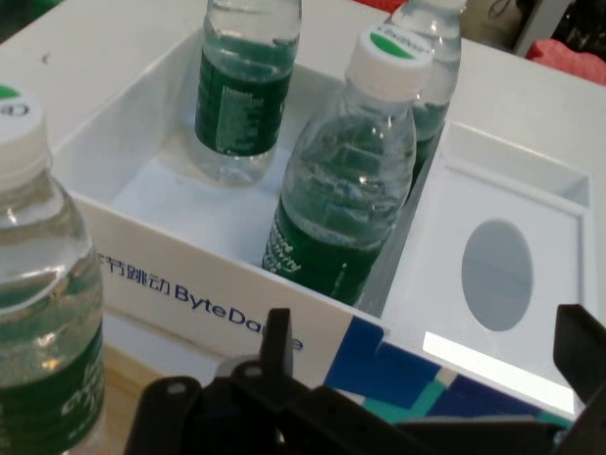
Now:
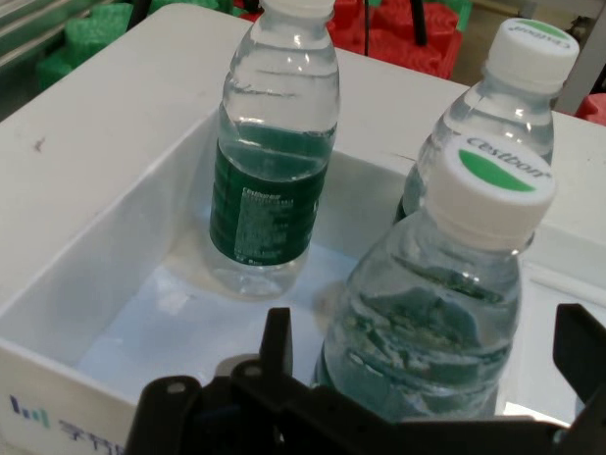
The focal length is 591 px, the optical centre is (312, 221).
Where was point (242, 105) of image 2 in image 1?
[223, 19]
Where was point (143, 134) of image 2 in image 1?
[135, 54]
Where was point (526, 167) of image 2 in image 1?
[413, 45]
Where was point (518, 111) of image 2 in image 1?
[433, 25]
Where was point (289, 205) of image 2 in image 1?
[260, 103]
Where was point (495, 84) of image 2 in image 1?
[416, 3]
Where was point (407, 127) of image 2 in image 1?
hidden
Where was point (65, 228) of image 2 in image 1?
[72, 126]
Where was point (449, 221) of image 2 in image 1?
[362, 81]
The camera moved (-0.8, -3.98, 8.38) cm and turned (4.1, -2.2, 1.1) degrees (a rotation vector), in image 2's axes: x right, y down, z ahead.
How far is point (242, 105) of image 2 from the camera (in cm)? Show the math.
Match in image 1: (223, 19)
Lens distortion: small
Corrected for the turn = (223, 19) rotated by (-4.1, 2.2, -1.1) degrees = (244, 68)
Disparity in y = 68 - 105 = -37 px
Pixels from centre = 68 - 221 = -153 px
Depth = (focal length * move down - pixels from centre * move ahead) / disparity = (591 * (-3.98) - (-153) * 8.38) / (-37) = (-2352.18 - (-1282.14)) / (-37) = -1070.04 / (-37) = 28.9 cm
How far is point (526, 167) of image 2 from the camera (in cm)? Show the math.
Match in image 1: (413, 45)
Lens distortion: small
Corrected for the turn = (413, 45) rotated by (-4.1, 2.2, -1.1) degrees = (431, 87)
Disparity in x = 431 - 526 = -95 px
Pixels from centre = 431 - 312 = 119 px
Depth = (focal length * move right - pixels from centre * move ahead) / disparity = (591 * (-0.8) - 119 * 8.38) / (-95) = (-472.8 - 997.22) / (-95) = -1470.02 / (-95) = 15.5 cm
